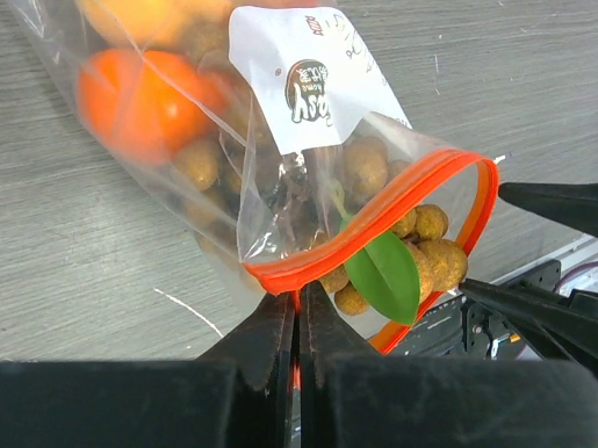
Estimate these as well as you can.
Q1. the depth at the surface at (582, 189)? Answer in millimetres.
A1. around 219 millimetres

Q2. Can you tell if the surface at (41, 347) is closer to the camera than the surface at (409, 342)? Return a boolean.
A2. true

Q3. How far into the scene is the surface at (556, 376), counting from the camera? Answer in millimetres.
A3. around 34 millimetres

